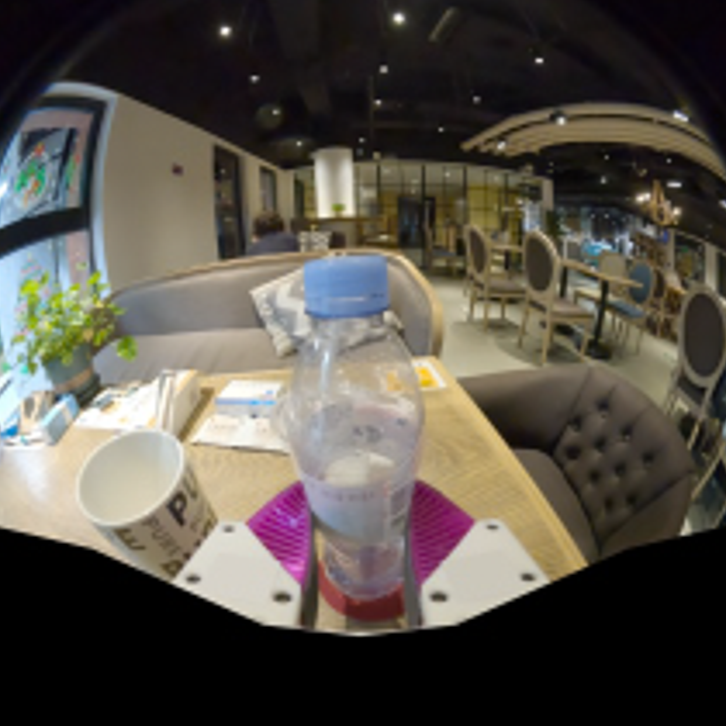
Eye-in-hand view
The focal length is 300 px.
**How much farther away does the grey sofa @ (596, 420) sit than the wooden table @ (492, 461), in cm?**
About 22 centimetres

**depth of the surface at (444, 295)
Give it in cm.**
About 401 centimetres

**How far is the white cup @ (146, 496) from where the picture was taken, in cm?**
About 16 centimetres

